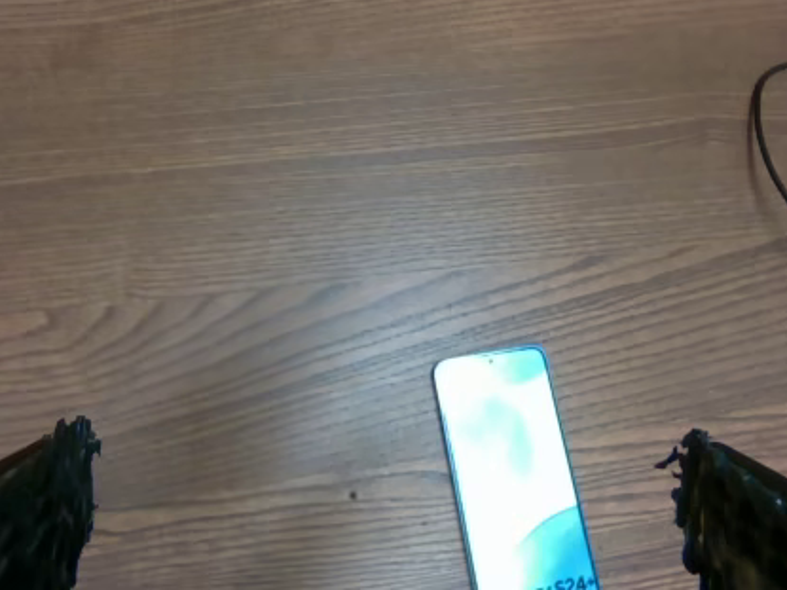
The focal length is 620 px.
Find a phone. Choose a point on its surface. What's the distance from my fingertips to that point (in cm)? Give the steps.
Where the fingertips would meet: at (386, 468), depth: about 9.5 cm
Phone: at (511, 467), depth: about 38.2 cm
Forward = object depth - fingertip depth = 38.2 - 9.5 = 28.7 cm
Right of the fingertips: about 7.5 cm
Down from the fingertips: about 10.1 cm
Distance = sqrt(forward^2 + right^2 + down^2) = sqrt(28.7^2 + 7.5^2 + 10.1^2) = 31.3 cm
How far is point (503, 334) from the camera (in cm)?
41.4
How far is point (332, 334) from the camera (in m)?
0.40
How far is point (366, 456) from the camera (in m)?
0.38
